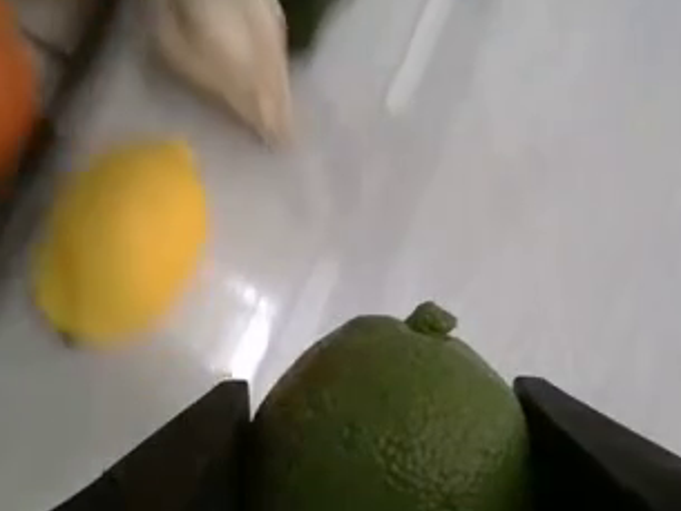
1. How far back from the yellow lemon @ <119, 239> is the surface at <103, 65> along the optical axis? Measure in metres. Leave out the unit.
0.047
2. between the surface at <101, 460> and the surface at <403, 264> which is further from camera
surface at <403, 264>
3. Given the surface at <146, 353> and the surface at <436, 201>, return the one farther from the camera.
surface at <436, 201>
4. Distance, the surface at <146, 353> to the yellow lemon @ <119, 239>? Measure in metres. Leave out the unit.
0.057
5. Are the camera and the surface at <552, 94> separated by more than 0.6 meters? True or false?
False
